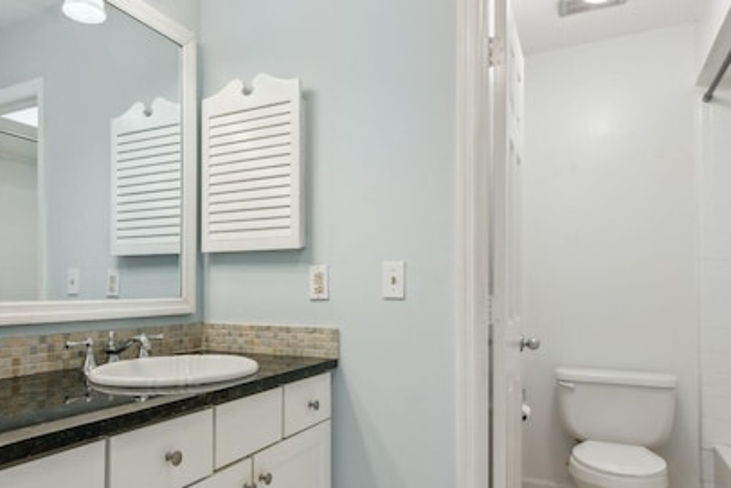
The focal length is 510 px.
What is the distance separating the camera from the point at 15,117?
1.29 meters

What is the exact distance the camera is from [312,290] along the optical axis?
1706 mm

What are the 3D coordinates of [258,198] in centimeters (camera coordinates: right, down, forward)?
(-37, -15, 175)

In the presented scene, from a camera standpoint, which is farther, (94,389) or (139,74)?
(139,74)

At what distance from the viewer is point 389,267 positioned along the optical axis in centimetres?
161

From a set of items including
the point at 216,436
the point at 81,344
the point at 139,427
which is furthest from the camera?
the point at 81,344

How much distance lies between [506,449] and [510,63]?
1268mm

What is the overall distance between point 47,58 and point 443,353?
1.41 meters

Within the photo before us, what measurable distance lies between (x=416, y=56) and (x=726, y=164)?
1862 millimetres

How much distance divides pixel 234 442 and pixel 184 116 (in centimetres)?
121

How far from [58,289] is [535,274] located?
2.40 meters

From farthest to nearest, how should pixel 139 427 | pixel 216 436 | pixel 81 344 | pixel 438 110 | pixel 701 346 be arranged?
pixel 701 346, pixel 438 110, pixel 81 344, pixel 216 436, pixel 139 427

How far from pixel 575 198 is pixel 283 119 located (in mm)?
1826

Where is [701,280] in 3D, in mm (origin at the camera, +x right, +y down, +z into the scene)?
(1591, 194, 2688)

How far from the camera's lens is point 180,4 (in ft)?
6.26

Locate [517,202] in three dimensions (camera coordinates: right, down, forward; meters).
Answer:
(0.58, -0.15, 2.12)

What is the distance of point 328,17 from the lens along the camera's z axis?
1.78 metres

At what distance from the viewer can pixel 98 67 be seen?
5.15 ft

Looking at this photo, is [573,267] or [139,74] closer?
[139,74]

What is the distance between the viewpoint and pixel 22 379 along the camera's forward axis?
1.18 m

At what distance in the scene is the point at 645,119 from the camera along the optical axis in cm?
286

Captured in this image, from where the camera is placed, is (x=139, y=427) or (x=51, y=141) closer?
(x=139, y=427)

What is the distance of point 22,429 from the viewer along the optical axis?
717mm
